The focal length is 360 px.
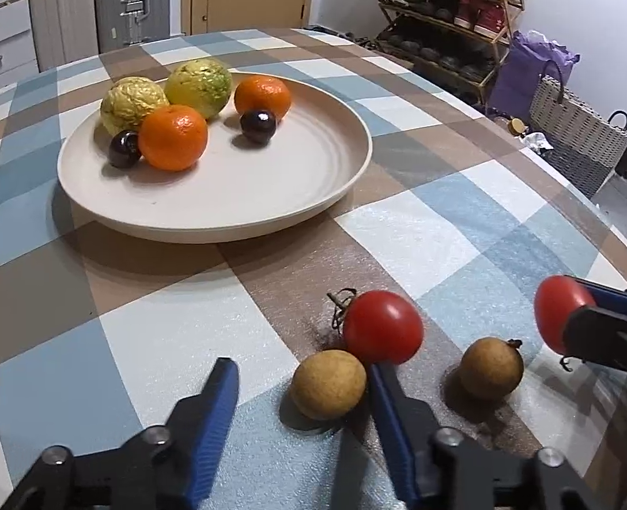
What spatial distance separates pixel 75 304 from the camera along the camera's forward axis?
13.6 centimetres

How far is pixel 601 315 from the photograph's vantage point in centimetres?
9.2

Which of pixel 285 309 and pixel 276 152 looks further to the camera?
pixel 276 152

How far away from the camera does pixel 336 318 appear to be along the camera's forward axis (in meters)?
0.150

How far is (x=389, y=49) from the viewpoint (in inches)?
61.29

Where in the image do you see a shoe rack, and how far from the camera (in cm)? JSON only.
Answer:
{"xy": [450, 1], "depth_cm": 123.8}

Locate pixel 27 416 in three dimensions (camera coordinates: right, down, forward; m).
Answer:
(-0.115, 0.063, 0.097)

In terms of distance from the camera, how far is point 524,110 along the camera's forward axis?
111.6cm

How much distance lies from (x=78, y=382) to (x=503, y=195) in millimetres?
300

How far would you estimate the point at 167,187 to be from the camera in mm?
194

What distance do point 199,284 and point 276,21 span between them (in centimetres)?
264.5

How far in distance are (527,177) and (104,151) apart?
1.164ft

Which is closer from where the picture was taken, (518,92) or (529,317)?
(529,317)

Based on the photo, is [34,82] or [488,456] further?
[34,82]

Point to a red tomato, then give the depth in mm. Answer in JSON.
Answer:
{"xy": [384, 327], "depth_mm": 121}

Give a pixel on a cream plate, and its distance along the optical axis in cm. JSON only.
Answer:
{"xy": [312, 186], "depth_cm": 21.1}

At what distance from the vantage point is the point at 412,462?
69 millimetres

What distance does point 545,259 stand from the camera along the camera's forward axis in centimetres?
20.8

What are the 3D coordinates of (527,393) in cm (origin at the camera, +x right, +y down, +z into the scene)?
(10.3, 6.4, 13.8)

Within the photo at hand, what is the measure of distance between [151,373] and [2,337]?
3.32 inches
